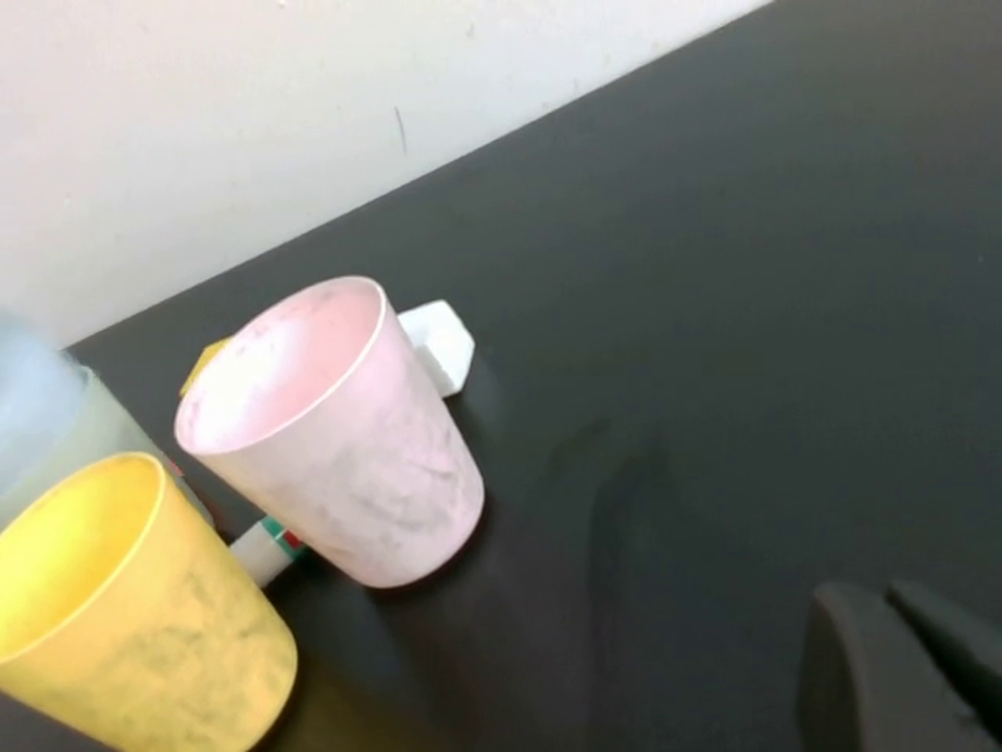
Is the pink cup at pixel (318, 414) more than 5 inches in width? no
Which way across the photo must the pink cup at pixel (318, 414) be dragged so that it reaches the yellow cup at pixel (141, 638)? Answer right or left. left
Quick one: in the image, is the yellow cup at pixel (141, 638) down or up from the pink cup at pixel (318, 414)? down
